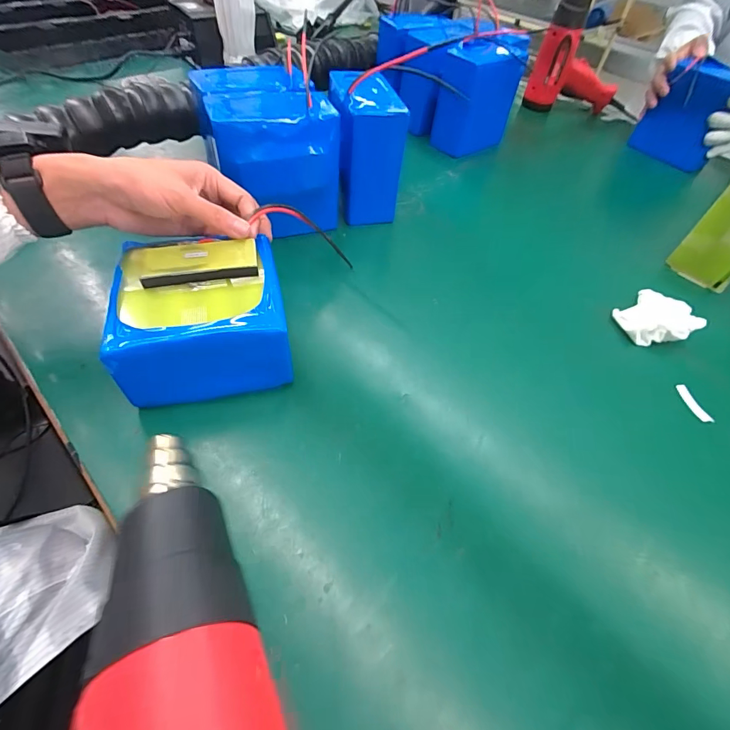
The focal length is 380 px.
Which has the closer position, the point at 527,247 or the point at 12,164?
the point at 12,164

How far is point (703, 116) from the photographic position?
0.683m

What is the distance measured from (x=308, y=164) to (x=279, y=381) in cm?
26.4

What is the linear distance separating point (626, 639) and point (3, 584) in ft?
1.967

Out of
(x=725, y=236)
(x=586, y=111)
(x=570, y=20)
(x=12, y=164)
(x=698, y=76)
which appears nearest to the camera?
(x=12, y=164)

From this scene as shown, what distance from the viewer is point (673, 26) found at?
0.818 metres

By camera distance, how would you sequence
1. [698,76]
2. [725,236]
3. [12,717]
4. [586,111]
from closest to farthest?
[12,717], [725,236], [698,76], [586,111]

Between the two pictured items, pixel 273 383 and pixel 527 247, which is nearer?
pixel 273 383

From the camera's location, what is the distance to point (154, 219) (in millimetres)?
359

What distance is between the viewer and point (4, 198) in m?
0.309

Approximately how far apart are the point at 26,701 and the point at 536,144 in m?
1.114

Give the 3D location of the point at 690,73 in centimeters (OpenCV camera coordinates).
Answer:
(56.8, -50.8, 66.8)

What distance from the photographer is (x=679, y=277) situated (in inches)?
21.28

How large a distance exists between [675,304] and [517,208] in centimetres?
26.6

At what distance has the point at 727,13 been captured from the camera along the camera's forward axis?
2.609ft

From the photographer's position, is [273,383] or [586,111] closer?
[273,383]

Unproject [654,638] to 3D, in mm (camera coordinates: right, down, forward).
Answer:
(295, 278, 390)

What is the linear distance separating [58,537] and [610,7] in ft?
9.793

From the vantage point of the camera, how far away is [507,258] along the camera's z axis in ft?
1.751

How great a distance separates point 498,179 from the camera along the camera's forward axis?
2.151 ft

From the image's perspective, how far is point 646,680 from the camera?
1.251 ft

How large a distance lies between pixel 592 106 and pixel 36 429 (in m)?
1.284

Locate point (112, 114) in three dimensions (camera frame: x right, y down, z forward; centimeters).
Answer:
(-34.6, -34.3, 52.5)
